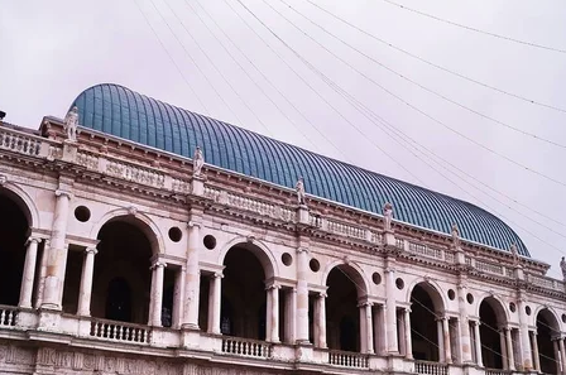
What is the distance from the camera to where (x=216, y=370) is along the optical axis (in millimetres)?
29553

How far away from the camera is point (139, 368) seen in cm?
2772

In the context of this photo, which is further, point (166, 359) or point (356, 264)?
point (356, 264)

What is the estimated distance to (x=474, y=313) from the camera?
4131cm

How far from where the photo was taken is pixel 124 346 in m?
27.2

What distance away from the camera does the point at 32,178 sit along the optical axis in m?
27.3

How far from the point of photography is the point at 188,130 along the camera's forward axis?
3937 centimetres

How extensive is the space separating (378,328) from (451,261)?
7.30 m

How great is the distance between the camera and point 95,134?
34.5 m

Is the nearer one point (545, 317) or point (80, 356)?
point (80, 356)

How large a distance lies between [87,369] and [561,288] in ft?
113

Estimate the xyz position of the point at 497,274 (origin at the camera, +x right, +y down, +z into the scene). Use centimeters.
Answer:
(1360, 554, 4326)

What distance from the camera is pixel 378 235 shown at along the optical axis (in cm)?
3801

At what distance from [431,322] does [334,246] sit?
12.4 meters

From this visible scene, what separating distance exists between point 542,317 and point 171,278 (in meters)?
27.6

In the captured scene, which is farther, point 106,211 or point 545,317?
point 545,317

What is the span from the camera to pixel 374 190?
48030 millimetres

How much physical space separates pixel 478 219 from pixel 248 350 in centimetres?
3059

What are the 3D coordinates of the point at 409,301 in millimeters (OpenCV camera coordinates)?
(7151, 6402, 38440)

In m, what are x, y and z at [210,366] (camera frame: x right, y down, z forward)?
(-3.11, 7.69, 29.41)

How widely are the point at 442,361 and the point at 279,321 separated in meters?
9.95

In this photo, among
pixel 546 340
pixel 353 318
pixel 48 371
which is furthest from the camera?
pixel 546 340

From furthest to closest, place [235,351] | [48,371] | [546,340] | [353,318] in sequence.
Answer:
[546,340], [353,318], [235,351], [48,371]
